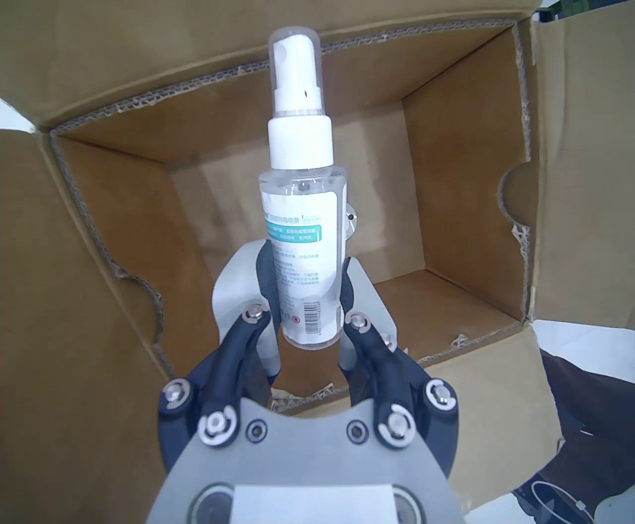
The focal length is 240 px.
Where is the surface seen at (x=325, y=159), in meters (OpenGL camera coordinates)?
(0.007, 0.044, -0.098)

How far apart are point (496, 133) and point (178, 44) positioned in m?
0.234

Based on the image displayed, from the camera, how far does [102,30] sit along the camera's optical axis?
77 mm

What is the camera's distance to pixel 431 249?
1.049 ft

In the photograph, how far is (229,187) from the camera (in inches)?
10.95

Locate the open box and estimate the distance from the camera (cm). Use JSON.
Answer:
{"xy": [460, 208], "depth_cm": 25.1}

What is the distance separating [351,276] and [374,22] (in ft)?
0.425

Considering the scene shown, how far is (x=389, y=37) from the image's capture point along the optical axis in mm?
124

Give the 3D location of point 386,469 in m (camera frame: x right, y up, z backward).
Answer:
(0.018, -0.046, -0.051)

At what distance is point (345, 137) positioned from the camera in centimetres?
28.3

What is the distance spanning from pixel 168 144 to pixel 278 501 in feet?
0.797

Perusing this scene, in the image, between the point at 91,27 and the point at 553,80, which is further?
the point at 553,80

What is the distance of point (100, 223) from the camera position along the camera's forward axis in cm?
14.5

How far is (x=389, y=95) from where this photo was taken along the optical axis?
238 mm

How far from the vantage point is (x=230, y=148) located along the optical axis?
264mm

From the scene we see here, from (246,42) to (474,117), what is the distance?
0.669 feet

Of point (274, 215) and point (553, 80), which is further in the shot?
point (553, 80)

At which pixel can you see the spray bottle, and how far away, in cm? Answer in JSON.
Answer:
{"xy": [301, 233], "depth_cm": 10.4}

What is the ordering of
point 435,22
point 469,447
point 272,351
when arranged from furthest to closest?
point 469,447
point 435,22
point 272,351
